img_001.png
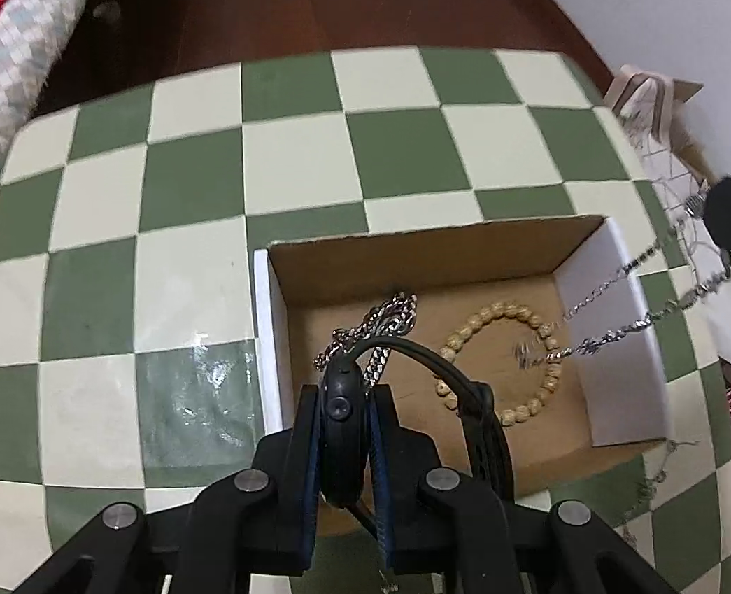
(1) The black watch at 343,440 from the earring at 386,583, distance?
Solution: 5.9 in.
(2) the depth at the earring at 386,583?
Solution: 7.6 in.
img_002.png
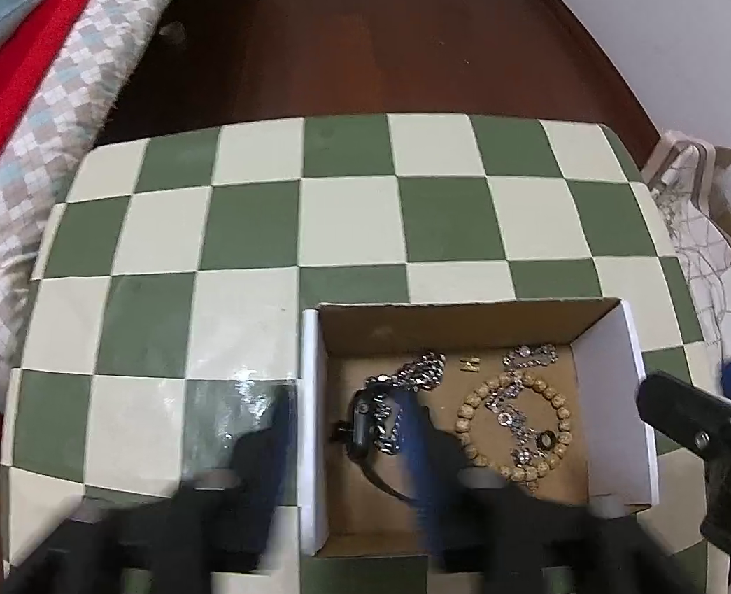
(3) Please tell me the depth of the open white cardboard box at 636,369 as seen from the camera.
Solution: 7.8 in.
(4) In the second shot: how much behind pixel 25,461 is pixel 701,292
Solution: 13.2 in.
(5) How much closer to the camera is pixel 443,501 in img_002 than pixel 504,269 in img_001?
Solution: 6.2 in.
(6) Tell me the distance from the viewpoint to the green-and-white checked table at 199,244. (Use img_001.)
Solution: 9.9 in.
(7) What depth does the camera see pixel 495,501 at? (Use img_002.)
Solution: 3.0 in.
